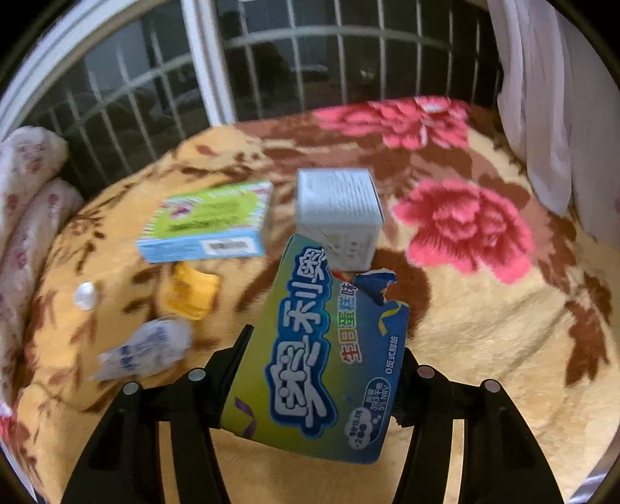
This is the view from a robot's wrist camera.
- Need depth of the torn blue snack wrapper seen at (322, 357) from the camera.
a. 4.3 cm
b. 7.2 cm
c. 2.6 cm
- b
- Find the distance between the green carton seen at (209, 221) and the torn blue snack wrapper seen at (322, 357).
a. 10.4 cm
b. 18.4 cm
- b
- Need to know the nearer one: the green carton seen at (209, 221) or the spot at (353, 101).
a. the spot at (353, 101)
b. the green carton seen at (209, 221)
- b
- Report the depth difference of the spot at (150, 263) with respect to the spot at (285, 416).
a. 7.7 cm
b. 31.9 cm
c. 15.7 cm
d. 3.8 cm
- c
